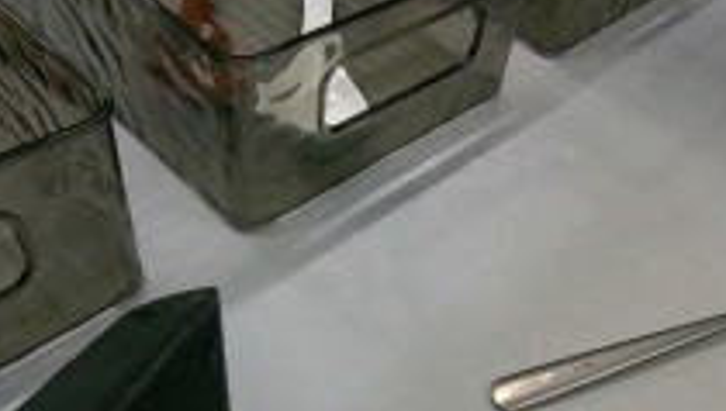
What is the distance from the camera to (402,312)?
0.864ft

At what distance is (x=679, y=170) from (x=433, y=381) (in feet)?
0.539

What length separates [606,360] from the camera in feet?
0.830

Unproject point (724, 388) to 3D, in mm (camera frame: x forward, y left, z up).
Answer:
(248, -127, -64)

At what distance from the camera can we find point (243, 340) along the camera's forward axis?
0.251 m

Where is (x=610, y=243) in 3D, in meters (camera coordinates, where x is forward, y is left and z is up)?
(0.294, -0.100, -0.015)

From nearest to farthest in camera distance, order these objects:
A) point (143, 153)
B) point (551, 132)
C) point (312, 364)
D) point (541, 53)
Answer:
1. point (312, 364)
2. point (143, 153)
3. point (551, 132)
4. point (541, 53)

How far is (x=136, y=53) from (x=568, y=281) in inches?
6.90

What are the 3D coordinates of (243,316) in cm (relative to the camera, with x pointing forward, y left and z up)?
(25.8, 4.0, -3.8)

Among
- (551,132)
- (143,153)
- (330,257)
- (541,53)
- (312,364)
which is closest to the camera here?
(312,364)

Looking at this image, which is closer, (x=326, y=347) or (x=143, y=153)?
(x=326, y=347)

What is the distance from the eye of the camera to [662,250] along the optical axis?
0.293 metres

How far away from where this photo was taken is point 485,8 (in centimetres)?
29.9

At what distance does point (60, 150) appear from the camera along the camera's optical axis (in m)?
0.203

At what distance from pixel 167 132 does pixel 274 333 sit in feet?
0.286

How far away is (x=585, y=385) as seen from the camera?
0.806ft

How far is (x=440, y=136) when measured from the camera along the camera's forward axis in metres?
0.331

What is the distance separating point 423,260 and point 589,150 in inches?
4.16

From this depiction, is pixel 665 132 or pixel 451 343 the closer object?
pixel 451 343

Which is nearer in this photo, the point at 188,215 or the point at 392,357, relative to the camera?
the point at 392,357

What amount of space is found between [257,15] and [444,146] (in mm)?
120

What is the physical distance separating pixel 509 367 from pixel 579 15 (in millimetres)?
199

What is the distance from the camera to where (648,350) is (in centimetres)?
25.7
